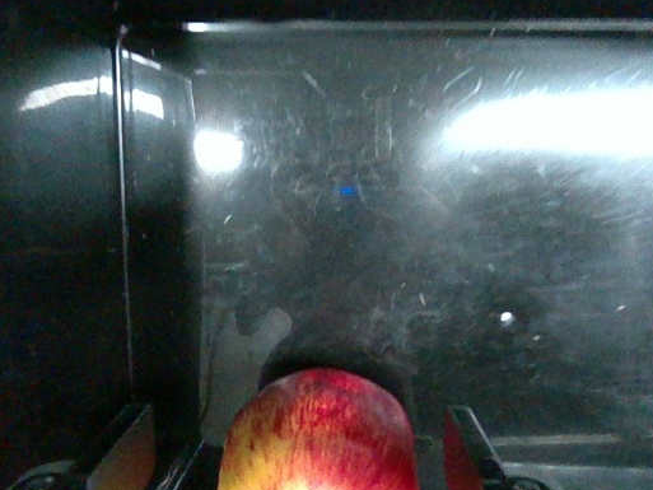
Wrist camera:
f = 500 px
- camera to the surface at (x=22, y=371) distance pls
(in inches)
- Depth: 5.7 inches.
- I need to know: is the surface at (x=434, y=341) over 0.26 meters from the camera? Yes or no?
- No
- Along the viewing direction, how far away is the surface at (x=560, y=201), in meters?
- 0.181 meters or so.
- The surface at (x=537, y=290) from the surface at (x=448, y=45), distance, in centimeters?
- Roughly 9.7 centimeters in a straight line.
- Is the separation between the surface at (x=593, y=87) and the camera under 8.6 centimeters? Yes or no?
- No
